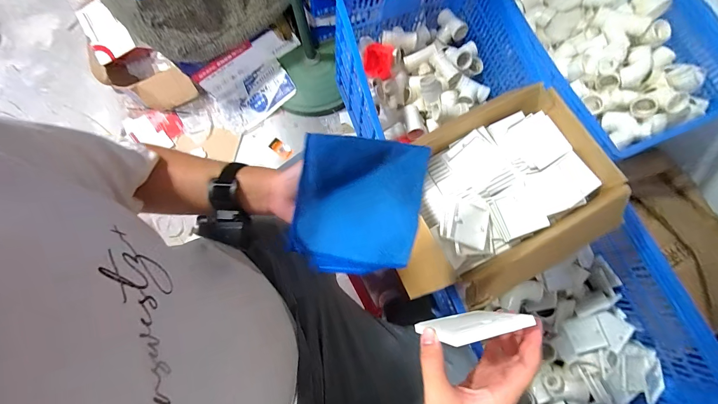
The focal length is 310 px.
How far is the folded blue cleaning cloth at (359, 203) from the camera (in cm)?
34.9
